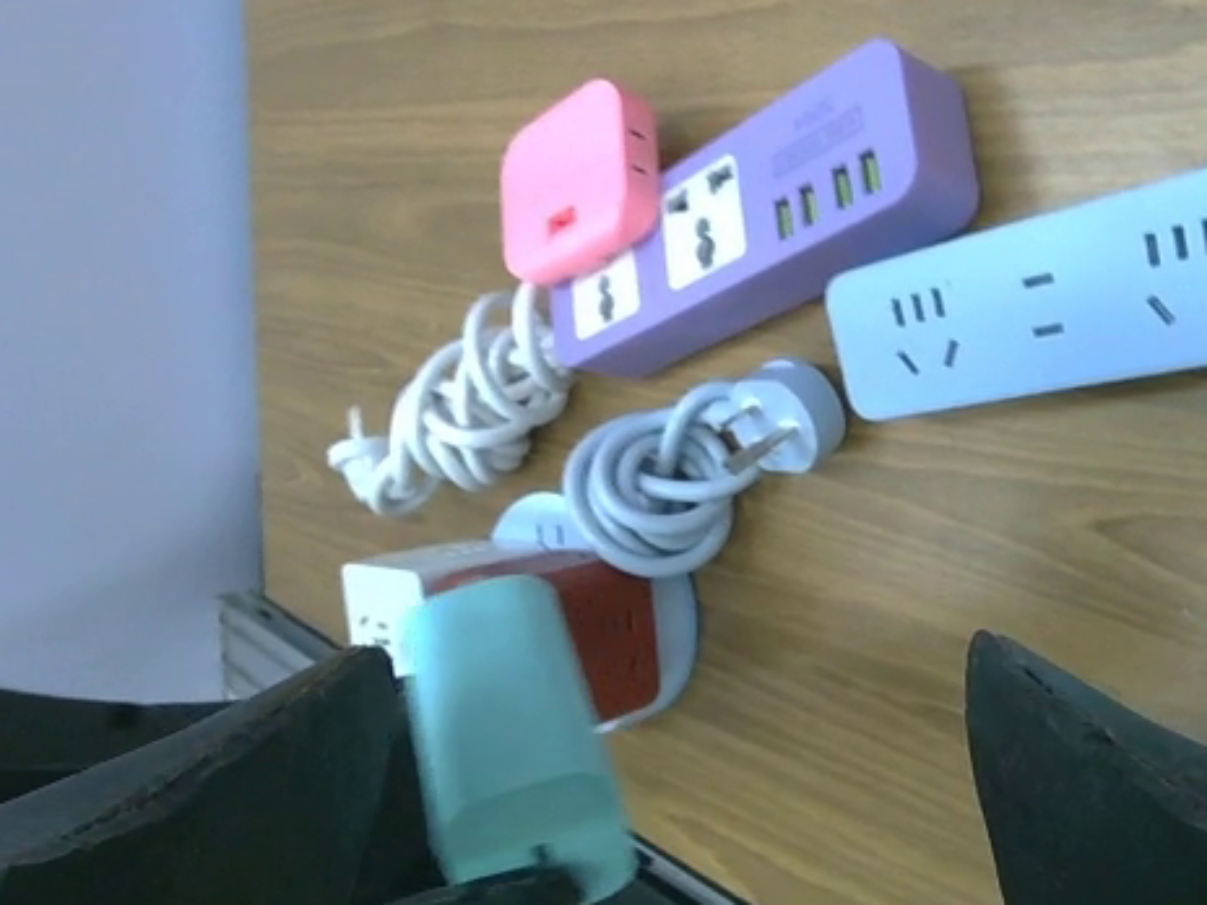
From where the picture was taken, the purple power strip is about 28 cm away.
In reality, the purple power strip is 6 cm wide.
